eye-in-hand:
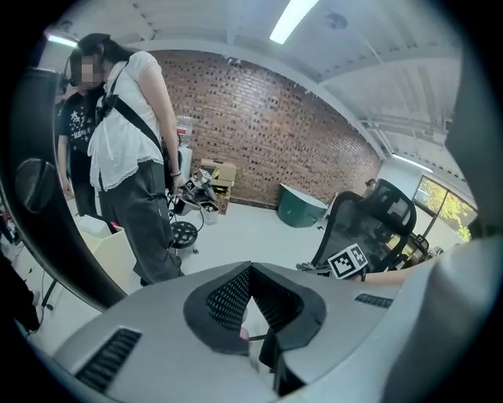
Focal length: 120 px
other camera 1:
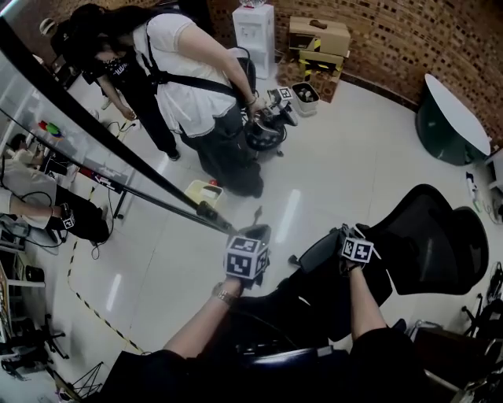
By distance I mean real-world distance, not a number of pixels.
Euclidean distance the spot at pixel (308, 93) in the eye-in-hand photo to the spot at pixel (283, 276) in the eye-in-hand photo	8.2 feet
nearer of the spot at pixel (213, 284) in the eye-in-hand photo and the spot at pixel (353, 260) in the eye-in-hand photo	the spot at pixel (213, 284) in the eye-in-hand photo
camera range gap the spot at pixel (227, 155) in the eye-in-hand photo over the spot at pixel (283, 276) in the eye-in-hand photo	5.4 feet
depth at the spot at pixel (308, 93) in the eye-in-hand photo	4.9 feet
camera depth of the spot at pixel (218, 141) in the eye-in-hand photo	5.3 feet
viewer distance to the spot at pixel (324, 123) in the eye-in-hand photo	5.8 feet
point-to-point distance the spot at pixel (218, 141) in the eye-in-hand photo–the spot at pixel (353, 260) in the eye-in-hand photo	6.1 feet
